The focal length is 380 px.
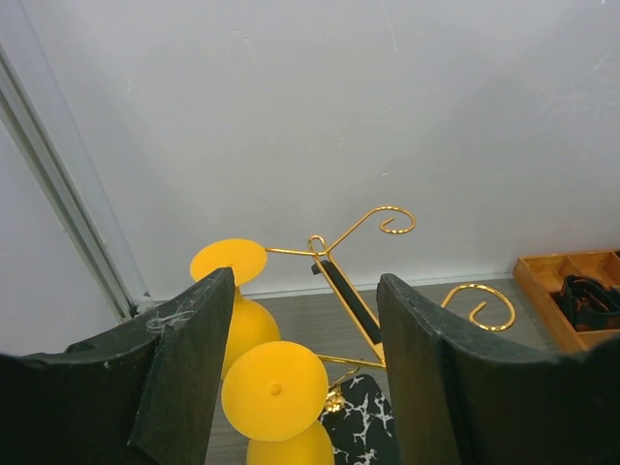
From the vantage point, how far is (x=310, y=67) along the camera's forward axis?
1.607 feet

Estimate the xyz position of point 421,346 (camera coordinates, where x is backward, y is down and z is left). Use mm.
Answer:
(-90, 27, -27)

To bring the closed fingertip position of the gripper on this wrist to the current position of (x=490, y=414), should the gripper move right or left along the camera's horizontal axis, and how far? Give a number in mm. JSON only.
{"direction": "right", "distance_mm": 31}

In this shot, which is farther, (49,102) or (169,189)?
(169,189)

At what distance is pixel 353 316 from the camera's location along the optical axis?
333 mm

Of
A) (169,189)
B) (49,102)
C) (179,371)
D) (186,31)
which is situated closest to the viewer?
(179,371)

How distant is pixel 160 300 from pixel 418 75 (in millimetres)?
600

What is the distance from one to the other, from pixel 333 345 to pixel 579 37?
555mm

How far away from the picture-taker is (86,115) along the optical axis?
50.8 centimetres

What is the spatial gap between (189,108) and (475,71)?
0.388 m

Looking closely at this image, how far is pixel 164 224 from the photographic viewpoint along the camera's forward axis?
0.628 metres

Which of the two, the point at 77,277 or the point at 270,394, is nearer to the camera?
the point at 270,394

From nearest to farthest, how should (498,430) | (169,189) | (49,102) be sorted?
(498,430) → (49,102) → (169,189)

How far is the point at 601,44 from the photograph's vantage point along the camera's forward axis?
49.2 centimetres

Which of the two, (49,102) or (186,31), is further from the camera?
(49,102)

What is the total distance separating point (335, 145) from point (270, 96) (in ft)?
0.387

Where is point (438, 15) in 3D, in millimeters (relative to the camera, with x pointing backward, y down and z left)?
(-462, -268, -158)

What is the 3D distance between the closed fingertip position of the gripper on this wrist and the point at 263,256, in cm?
23.5

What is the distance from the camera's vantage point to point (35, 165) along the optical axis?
1.690 feet

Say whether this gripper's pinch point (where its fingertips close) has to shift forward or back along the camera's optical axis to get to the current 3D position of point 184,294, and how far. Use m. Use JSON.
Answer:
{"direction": "back", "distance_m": 0.036}

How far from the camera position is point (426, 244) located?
0.692 m

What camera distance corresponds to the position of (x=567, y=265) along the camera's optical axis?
0.695m

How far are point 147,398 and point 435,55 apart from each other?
532mm

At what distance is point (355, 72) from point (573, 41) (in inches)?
11.25

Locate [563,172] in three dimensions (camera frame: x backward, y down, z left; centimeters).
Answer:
(-61.3, -10.0, -41.3)

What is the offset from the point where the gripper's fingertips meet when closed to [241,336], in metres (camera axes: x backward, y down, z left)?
(-0.249, 0.091, 0.070)

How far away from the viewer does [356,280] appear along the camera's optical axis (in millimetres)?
736
